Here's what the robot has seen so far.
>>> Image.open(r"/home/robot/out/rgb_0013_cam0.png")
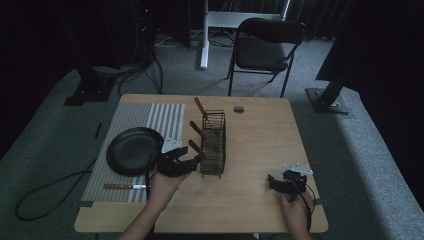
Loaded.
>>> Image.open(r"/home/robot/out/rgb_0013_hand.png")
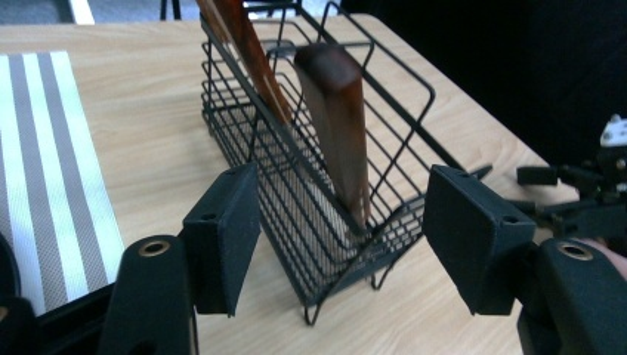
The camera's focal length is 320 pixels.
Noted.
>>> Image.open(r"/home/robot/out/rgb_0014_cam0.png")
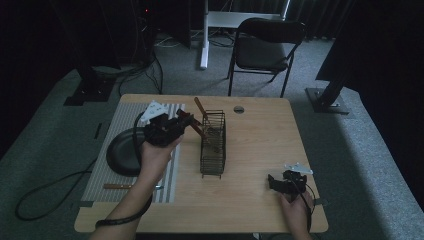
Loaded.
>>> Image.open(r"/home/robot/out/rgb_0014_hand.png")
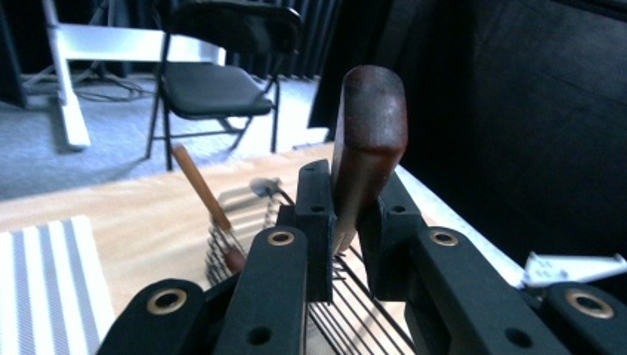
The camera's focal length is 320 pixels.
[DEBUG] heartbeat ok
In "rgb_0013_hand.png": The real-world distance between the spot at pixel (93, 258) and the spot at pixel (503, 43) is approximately 137 cm.
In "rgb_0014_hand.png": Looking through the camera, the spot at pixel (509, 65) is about 113 cm away.
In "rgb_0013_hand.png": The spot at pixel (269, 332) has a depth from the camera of 22 cm.
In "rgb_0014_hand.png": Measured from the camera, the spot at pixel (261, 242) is 7 cm away.
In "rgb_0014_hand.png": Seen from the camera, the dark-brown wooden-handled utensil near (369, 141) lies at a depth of 6 cm.
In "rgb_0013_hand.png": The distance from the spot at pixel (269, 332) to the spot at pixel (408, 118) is 17 cm.
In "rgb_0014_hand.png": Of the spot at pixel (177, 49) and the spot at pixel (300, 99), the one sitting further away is the spot at pixel (300, 99).
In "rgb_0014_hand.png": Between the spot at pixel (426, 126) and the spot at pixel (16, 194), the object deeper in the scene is the spot at pixel (426, 126).
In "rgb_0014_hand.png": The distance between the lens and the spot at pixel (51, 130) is 136 cm.
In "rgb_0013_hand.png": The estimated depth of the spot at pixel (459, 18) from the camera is 127 cm.
